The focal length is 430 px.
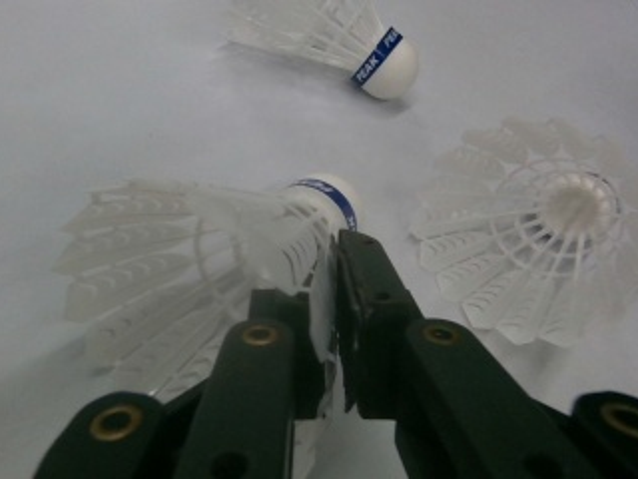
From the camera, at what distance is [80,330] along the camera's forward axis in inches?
3.72

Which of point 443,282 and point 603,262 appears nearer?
point 443,282

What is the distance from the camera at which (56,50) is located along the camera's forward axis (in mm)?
156

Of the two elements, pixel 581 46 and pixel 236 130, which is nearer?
pixel 236 130

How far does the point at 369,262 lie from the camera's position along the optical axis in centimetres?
9.3

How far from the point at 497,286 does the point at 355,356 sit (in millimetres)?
96

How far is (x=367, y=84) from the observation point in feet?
0.604

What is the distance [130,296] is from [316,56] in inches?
5.16

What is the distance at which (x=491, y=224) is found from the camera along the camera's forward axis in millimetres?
173

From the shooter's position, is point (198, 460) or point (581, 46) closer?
point (198, 460)

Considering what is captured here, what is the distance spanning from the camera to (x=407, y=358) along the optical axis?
0.231ft

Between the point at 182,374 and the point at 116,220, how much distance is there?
41 mm

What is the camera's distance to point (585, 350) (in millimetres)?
151

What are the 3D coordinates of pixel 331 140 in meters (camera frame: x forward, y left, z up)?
(0.173, -0.005, 0.039)

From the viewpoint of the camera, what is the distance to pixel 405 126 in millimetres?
192

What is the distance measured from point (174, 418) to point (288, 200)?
0.070 meters

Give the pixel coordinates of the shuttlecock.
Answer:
(210,262)

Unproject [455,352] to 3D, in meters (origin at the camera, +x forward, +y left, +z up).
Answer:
(0.067, -0.020, -0.017)
